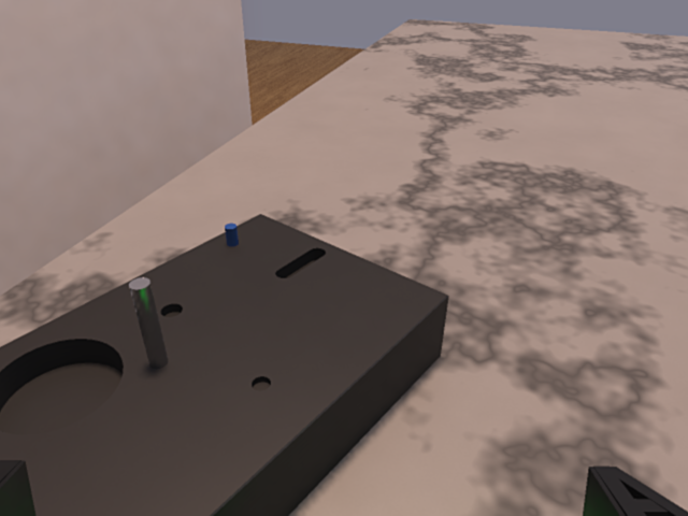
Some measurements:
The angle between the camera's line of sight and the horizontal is 33 degrees.
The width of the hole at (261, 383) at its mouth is 0.007 metres.
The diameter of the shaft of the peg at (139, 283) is 0.007 metres.
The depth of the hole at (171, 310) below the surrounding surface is 0.005 metres.
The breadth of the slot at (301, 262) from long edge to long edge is 0.009 metres.
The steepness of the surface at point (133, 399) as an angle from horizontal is 0 degrees.
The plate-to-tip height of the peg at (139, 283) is 0.036 metres.
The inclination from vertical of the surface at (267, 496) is 0 degrees.
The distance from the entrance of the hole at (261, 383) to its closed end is 0.003 metres.
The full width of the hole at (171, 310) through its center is 0.009 metres.
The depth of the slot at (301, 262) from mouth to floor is 0.007 metres.
